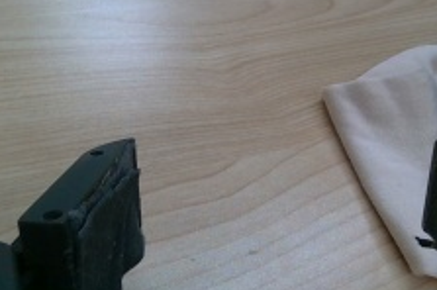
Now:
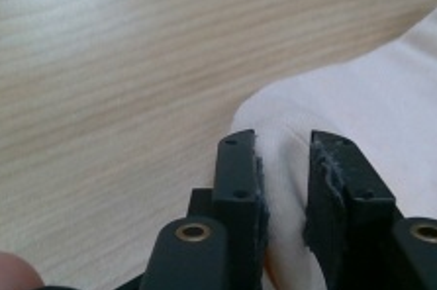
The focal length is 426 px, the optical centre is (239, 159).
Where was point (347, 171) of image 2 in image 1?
on the gripper
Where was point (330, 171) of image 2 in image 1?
on the gripper
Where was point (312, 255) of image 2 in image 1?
on the gripper
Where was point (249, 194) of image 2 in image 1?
on the gripper
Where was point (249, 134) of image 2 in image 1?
on the gripper
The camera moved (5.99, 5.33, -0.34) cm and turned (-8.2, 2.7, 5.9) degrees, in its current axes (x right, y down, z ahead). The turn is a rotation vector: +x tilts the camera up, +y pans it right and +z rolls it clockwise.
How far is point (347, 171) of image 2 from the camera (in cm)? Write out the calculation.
Match in image 1: it moves with the camera, so can't triangulate
Depth by eye ≈ 8.2 cm
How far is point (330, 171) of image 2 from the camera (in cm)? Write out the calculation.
Match in image 1: it moves with the camera, so can't triangulate
Depth by eye ≈ 8.7 cm
